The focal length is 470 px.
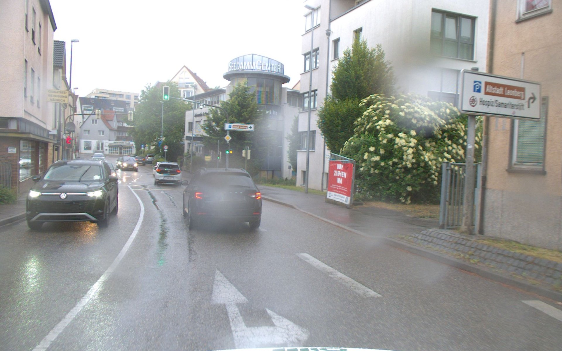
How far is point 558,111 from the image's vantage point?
9528 millimetres

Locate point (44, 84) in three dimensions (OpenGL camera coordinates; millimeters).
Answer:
(-13671, 4753, -26752)

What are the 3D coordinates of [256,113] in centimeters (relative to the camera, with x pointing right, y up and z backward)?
(-348, 680, -5669)

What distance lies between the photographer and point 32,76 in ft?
71.0

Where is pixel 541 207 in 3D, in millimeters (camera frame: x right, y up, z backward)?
(5312, -686, -9816)

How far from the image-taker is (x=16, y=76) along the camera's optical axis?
17.9 metres

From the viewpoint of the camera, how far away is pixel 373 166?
68.3ft

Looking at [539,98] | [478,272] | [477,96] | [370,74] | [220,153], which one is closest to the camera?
[478,272]

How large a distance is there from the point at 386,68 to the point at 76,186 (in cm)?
1677

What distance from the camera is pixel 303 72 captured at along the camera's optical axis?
37710 mm

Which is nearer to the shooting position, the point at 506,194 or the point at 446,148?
the point at 506,194

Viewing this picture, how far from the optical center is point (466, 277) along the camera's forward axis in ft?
22.6

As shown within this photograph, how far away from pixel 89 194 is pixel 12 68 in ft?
29.6

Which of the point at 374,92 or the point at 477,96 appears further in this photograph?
the point at 374,92

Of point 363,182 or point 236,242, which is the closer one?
point 236,242

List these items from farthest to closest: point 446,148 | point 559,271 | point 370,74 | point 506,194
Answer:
point 370,74 > point 446,148 > point 506,194 > point 559,271

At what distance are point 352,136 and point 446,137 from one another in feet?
14.5

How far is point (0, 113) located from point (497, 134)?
17286mm

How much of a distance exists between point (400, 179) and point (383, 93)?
4828 millimetres

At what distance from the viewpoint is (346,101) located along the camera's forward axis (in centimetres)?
2459

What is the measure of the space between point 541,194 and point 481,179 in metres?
1.74

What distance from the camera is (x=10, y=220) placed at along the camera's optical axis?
495 inches

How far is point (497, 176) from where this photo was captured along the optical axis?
435 inches
